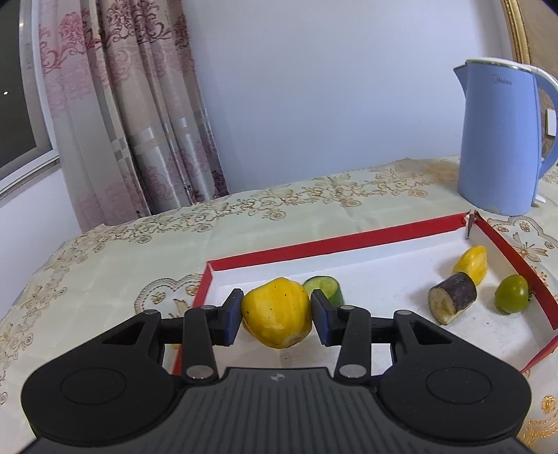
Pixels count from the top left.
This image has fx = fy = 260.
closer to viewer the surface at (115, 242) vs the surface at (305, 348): The surface at (305, 348).
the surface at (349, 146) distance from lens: 1009 millimetres.
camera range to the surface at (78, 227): 746 millimetres.
